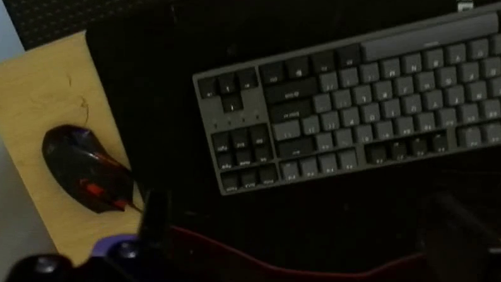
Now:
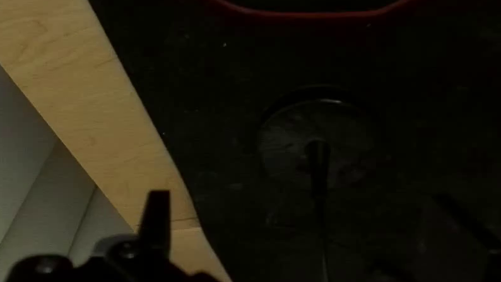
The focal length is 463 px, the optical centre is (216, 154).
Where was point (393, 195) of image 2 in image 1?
out of view
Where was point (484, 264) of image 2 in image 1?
on the gripper
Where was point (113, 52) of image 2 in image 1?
out of view
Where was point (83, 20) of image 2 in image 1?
hidden
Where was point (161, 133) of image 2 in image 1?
out of view
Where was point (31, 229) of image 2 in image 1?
out of view
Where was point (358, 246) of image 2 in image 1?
out of view
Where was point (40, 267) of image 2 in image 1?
on the gripper
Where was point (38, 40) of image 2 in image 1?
hidden
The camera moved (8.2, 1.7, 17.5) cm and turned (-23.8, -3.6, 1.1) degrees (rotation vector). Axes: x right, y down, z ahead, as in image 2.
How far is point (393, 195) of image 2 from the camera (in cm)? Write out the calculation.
In image 1: out of view, so can't triangulate
Depth by eye ≈ 48.8 cm
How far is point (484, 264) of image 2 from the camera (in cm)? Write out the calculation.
In image 1: it moves with the camera, so can't triangulate
Depth by eye ≈ 12.7 cm
